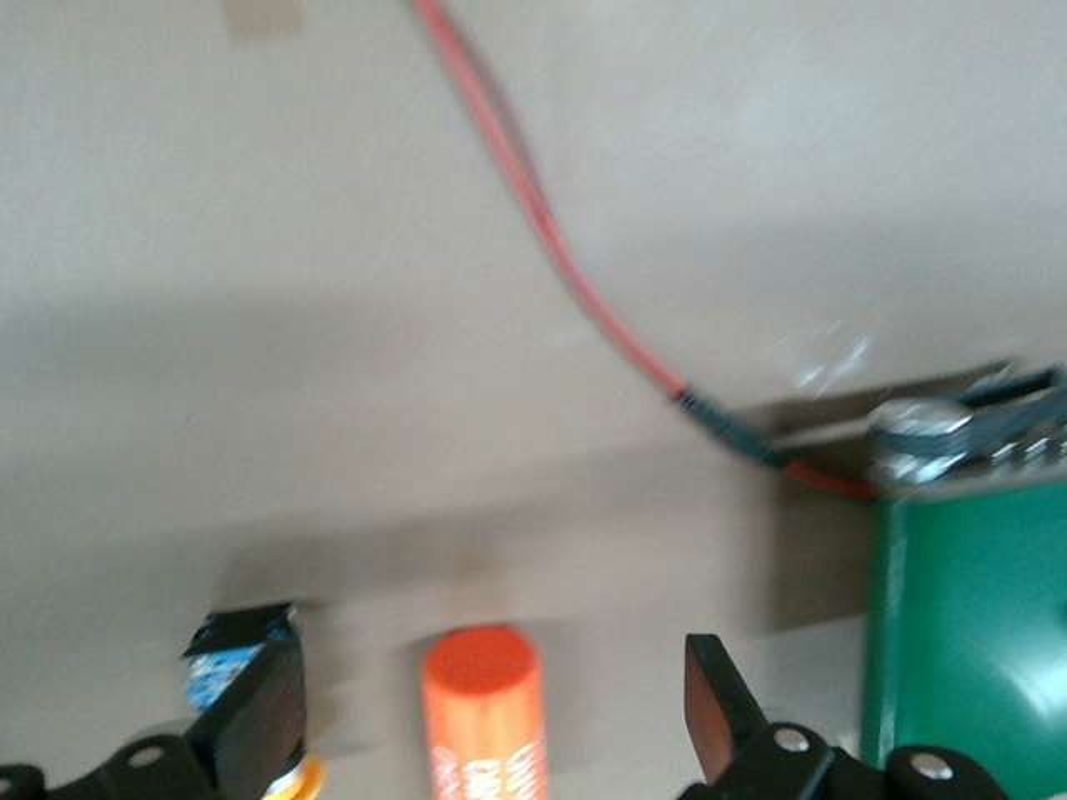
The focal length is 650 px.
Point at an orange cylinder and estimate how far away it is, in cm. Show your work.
Position in the image: (484, 704)
Edge pixels: (426, 717), (542, 711)
Apparent size = sqrt((542 - 426)^2 + (717 - 711)^2) = 116 px
Real size ≈ 4.6 cm
Distance from the camera = focal length * real size / apparent size = 650 * 4.6 / 116 = 25.8 cm
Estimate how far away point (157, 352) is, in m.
0.224
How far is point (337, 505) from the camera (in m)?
0.251
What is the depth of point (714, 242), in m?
0.251
